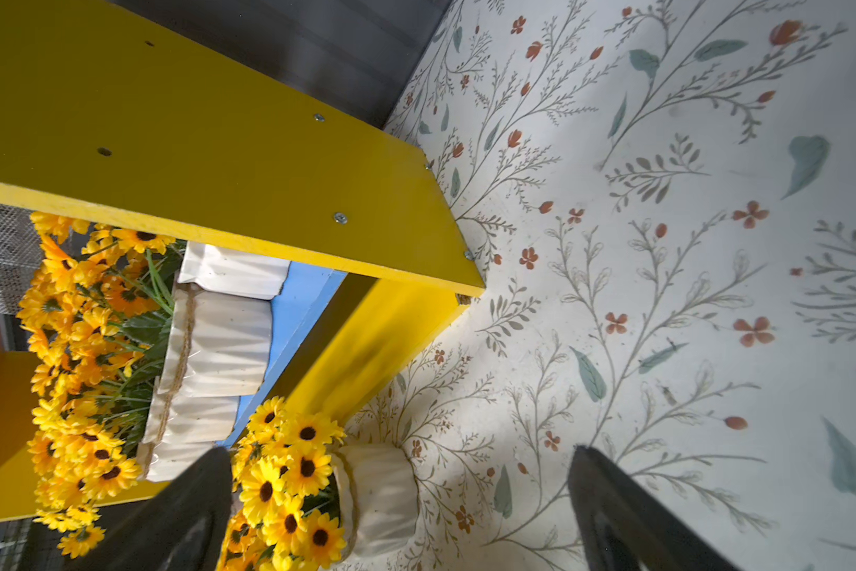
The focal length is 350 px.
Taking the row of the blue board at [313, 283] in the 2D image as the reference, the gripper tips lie below it.
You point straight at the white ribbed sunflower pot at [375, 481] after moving 1 inch left and 9 inches down.
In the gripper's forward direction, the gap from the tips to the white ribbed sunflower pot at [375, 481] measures 6 inches.
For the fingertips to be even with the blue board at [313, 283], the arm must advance 7 inches.
